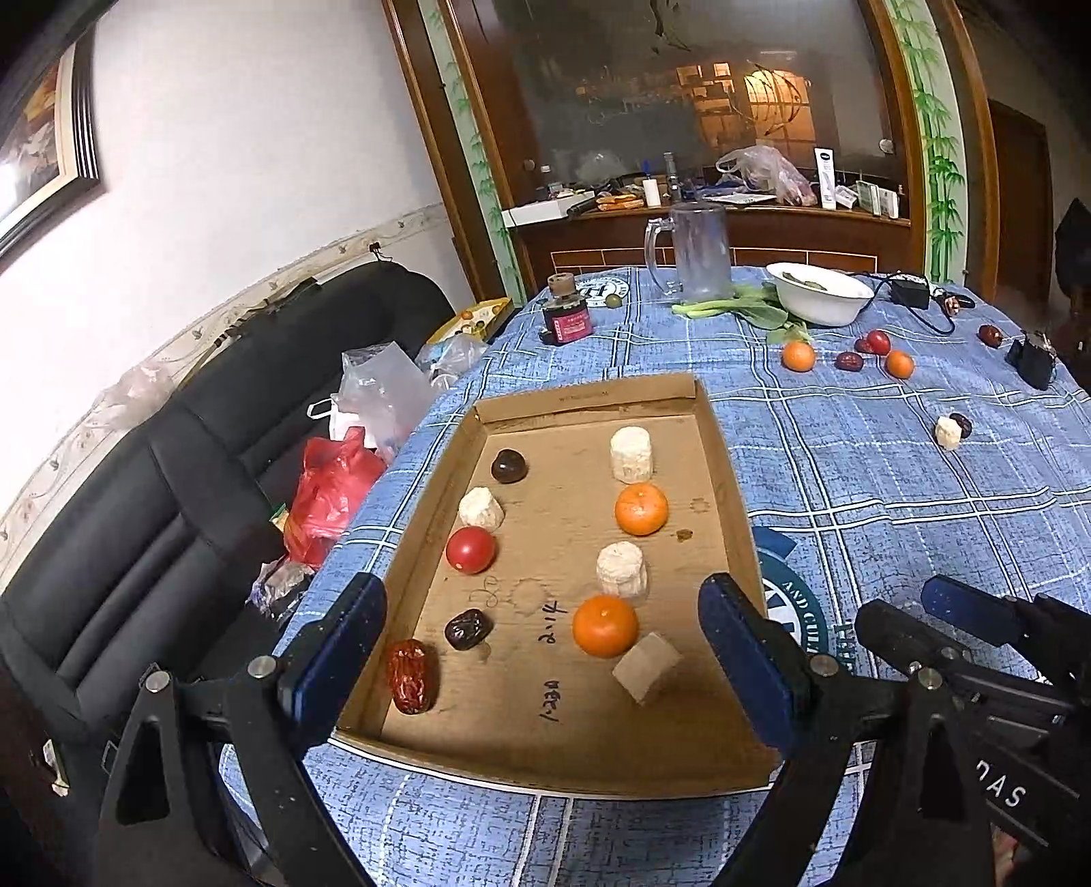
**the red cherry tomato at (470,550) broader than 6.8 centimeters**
no

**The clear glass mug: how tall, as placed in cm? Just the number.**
13.6

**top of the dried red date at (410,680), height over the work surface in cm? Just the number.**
2.1

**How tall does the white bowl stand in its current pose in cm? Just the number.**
6.3

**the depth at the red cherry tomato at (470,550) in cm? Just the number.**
25.6

